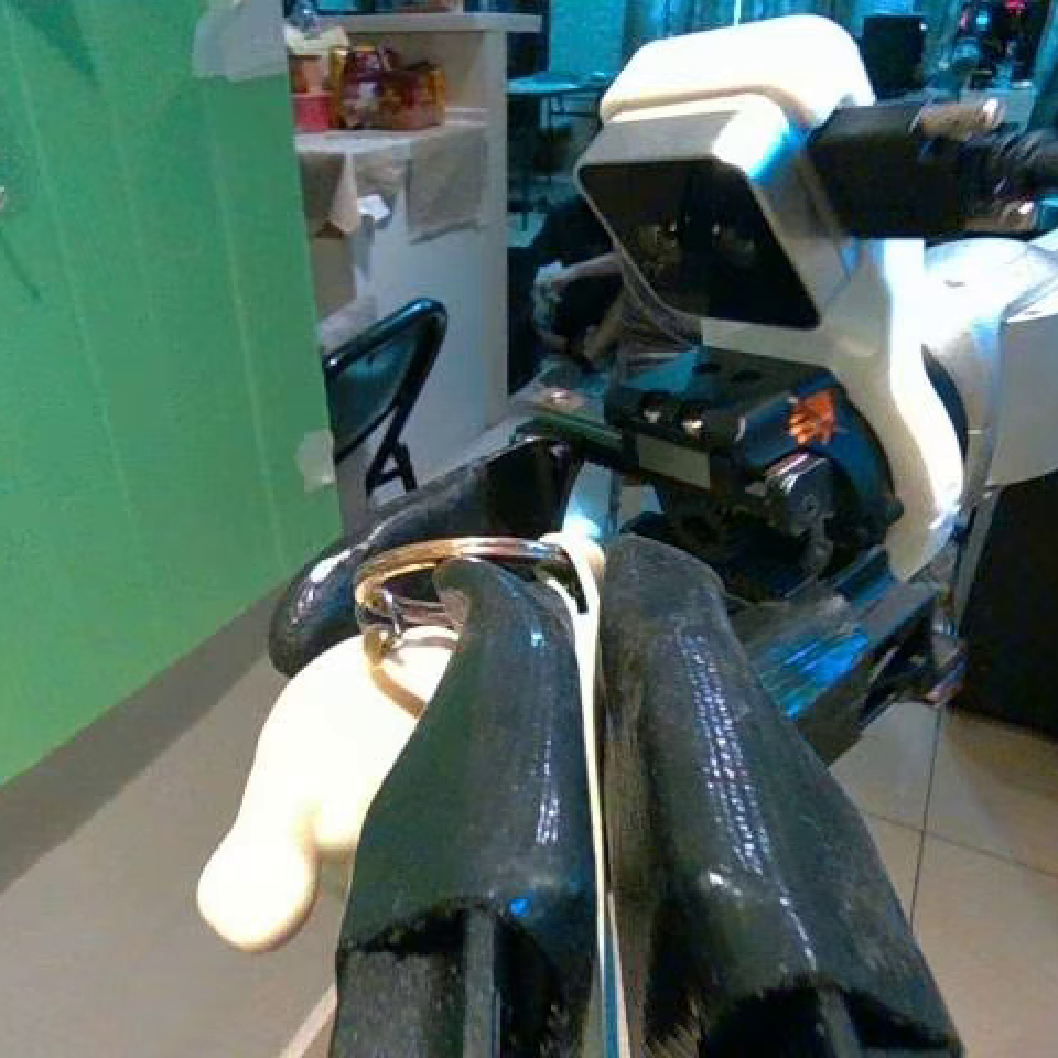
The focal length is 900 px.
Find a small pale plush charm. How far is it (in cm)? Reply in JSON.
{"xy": [338, 726], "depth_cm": 11.7}
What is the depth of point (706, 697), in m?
0.068
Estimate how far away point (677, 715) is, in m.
0.067
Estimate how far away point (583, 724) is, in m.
0.073
